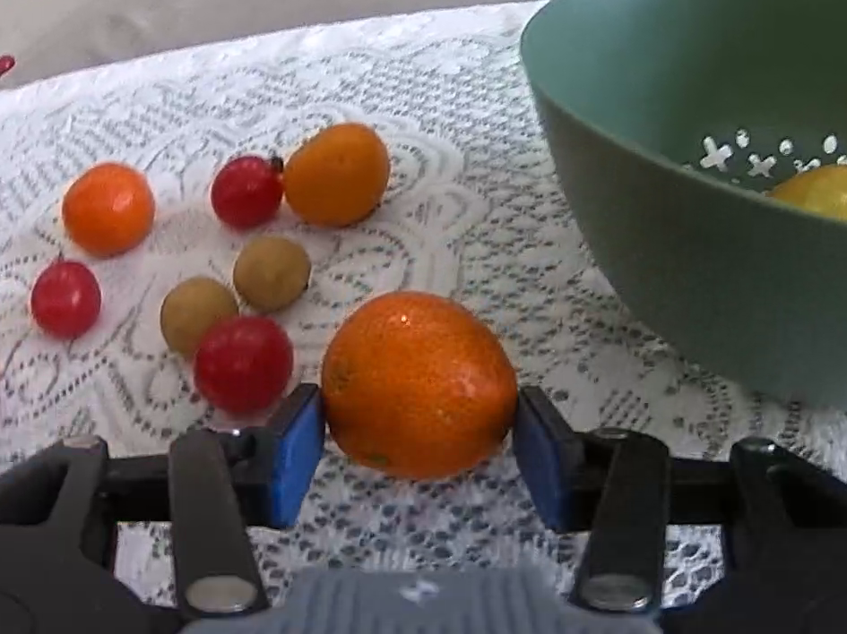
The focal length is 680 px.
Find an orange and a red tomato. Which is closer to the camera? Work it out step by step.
Orange: pixel (418, 383), depth ≈ 12.6 cm
Red tomato: pixel (243, 364), depth ≈ 19.0 cm
Depths: 12.6 < 19.0
Closer to the camera: orange
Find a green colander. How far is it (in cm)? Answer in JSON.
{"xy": [687, 89], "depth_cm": 26.0}
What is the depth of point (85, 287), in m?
0.240
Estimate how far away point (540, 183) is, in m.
0.280
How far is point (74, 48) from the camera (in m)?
0.644
